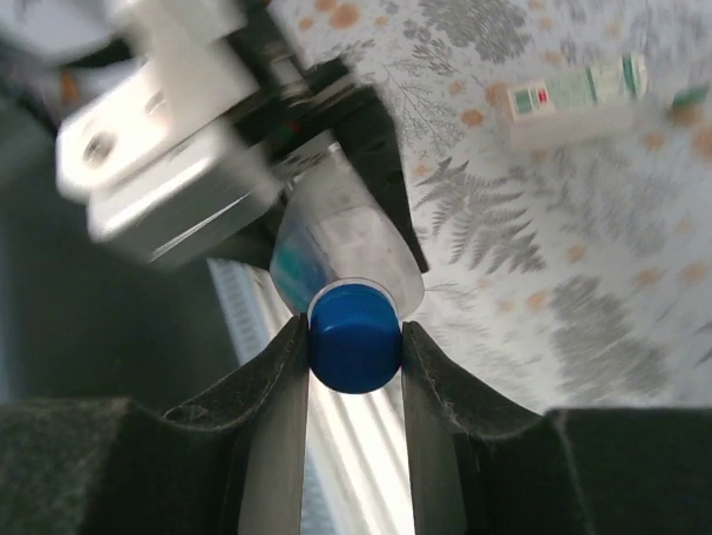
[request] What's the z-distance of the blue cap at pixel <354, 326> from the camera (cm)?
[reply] 13.5 centimetres
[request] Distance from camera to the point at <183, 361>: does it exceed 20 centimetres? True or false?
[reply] True
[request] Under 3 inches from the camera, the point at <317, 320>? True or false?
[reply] False
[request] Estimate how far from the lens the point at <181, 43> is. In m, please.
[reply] 0.091 metres
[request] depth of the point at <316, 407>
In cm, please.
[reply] 7.7 centimetres
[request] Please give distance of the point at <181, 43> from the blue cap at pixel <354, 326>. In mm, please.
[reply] 83 millimetres
